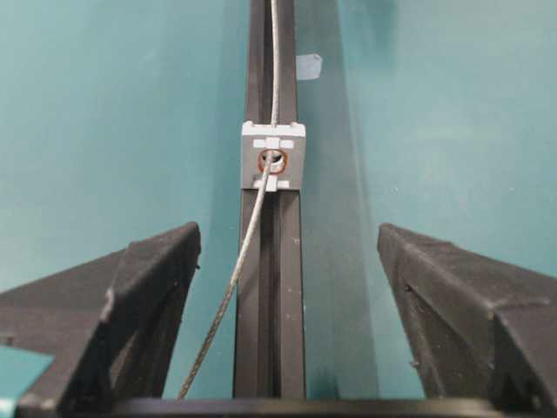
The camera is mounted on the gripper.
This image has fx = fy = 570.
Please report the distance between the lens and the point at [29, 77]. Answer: 267mm
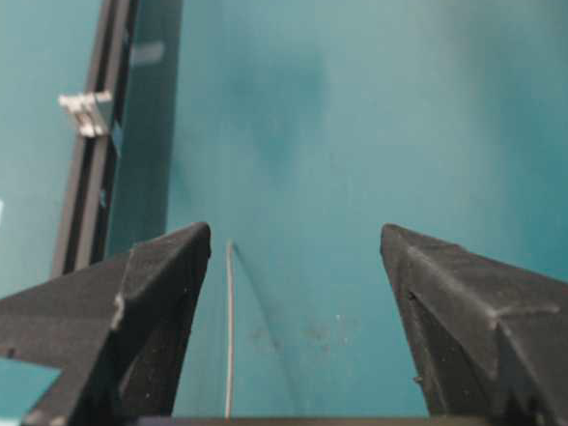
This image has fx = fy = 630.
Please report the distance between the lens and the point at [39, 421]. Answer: 63mm
